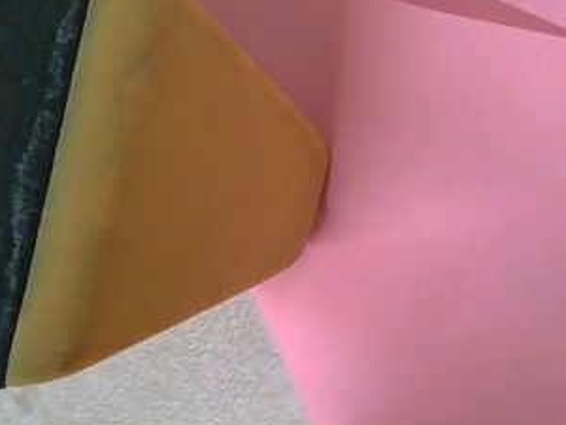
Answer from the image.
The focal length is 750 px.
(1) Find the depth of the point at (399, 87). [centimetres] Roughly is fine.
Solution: about 8 cm
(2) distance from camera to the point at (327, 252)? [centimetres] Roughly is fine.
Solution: about 9 cm
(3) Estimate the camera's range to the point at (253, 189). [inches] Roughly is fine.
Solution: about 3 in
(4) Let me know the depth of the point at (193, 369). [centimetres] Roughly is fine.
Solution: about 11 cm
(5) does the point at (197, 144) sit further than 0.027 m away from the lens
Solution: yep
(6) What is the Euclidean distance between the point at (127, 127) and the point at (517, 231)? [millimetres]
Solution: about 41 mm
